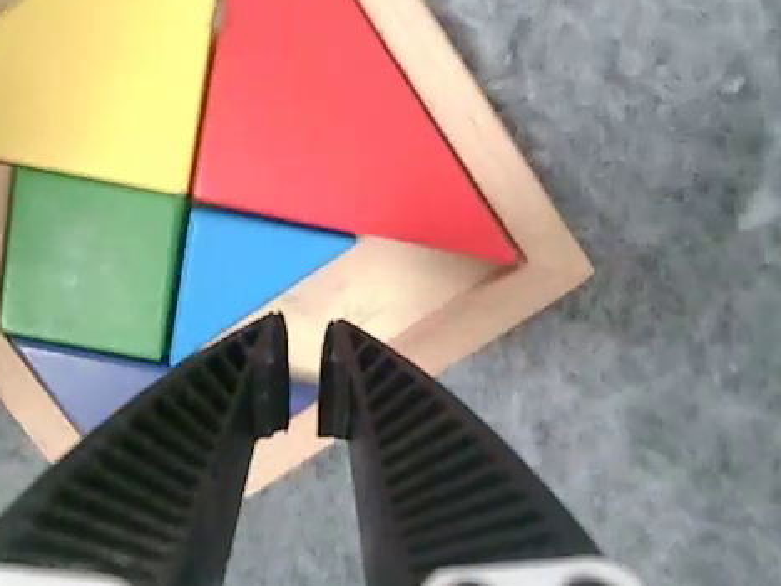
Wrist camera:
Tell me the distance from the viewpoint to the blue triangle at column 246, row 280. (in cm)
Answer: About 15.9 cm from the camera.
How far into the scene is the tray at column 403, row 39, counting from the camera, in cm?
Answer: Its depth is about 15.0 cm.
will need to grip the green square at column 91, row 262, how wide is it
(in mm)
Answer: Around 36 mm, I'd say.
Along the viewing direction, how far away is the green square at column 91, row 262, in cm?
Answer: Somewhere near 15.8 cm.
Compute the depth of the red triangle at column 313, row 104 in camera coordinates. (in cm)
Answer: Roughly 15.2 cm from the viewpoint.
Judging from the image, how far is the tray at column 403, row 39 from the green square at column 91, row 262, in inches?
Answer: Roughly 3.1 in.
